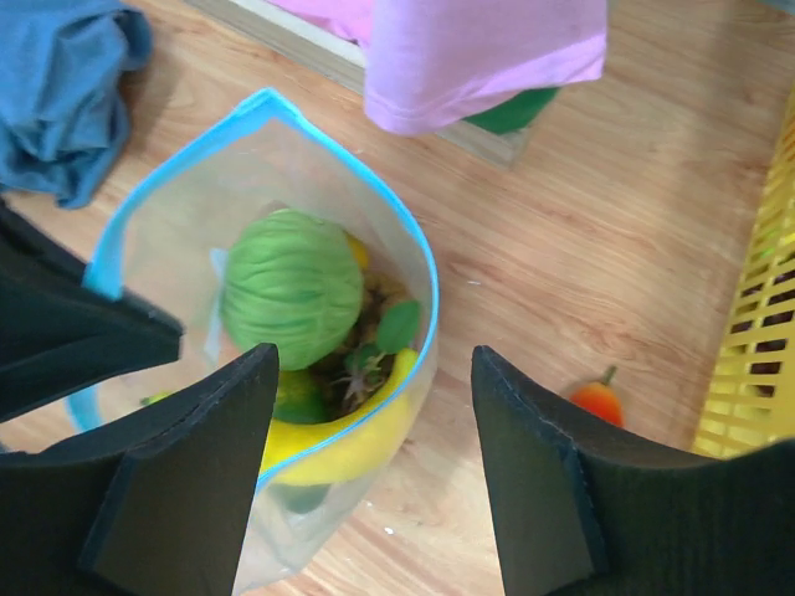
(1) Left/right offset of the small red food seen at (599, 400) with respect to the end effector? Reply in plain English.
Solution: Probably 16.2 centimeters to the right.
